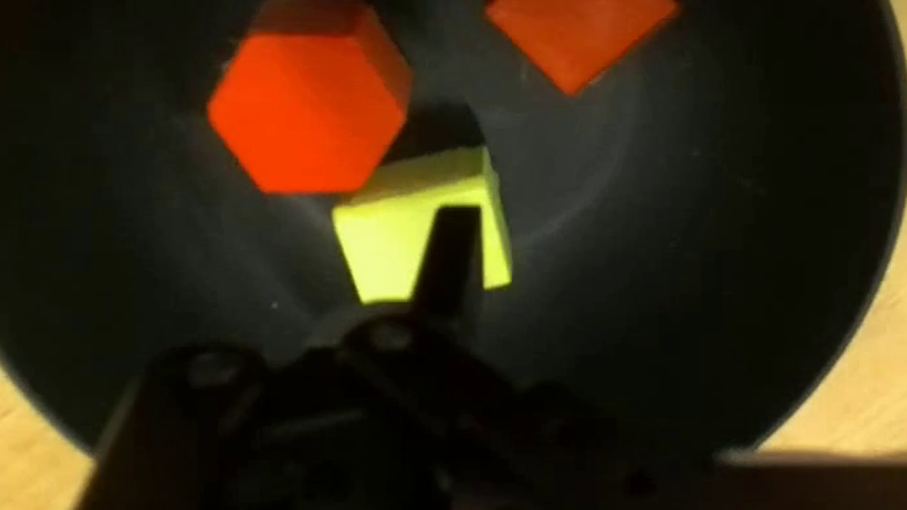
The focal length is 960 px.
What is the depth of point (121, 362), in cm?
19.9
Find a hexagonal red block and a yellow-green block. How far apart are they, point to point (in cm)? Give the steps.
Hexagonal red block: pixel (315, 84), depth ≈ 19.3 cm
Yellow-green block: pixel (385, 218), depth ≈ 20.8 cm
Difference in the image plane ≈ 3.0 cm
Depth difference = 20.8 - 19.3 = 1.5 cm
Total distance = √(difference in the image plane² + depth difference²) = √(3.0² + 1.5²) = 3.4 cm
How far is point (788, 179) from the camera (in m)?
0.22
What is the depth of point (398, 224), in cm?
20.9
